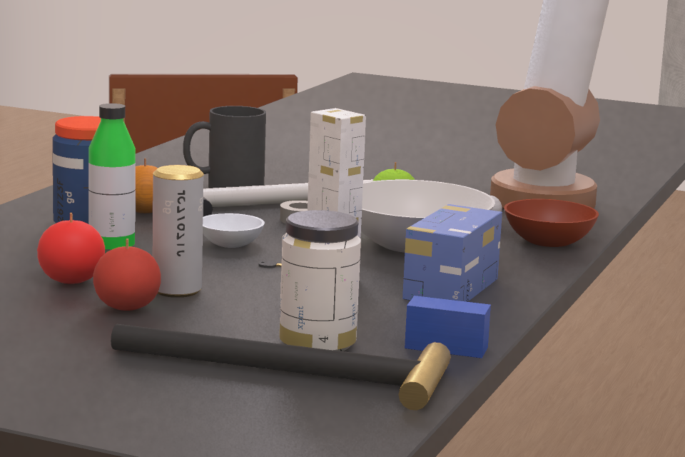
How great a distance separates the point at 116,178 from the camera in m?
1.813

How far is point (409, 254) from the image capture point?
66.04 inches

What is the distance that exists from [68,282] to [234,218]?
0.283 meters

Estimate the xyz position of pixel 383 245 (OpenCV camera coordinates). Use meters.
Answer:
(0.049, 0.020, 1.868)

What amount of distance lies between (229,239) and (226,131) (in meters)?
0.292

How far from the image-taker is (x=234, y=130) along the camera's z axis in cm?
209.1

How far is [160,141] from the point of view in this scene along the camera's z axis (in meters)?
3.496

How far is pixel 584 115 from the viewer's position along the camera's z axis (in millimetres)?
2063

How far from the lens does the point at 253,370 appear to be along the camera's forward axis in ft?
4.800

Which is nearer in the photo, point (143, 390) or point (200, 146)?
point (143, 390)

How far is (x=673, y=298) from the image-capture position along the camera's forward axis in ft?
16.002

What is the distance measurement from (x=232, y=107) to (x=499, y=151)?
0.489 m

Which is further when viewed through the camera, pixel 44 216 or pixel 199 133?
pixel 199 133

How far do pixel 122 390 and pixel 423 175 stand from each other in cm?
94.4

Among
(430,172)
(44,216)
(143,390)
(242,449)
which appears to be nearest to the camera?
(242,449)

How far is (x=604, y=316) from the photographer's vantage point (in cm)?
467.1

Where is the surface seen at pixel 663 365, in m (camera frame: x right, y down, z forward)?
(0.877, 0.373, 4.279)
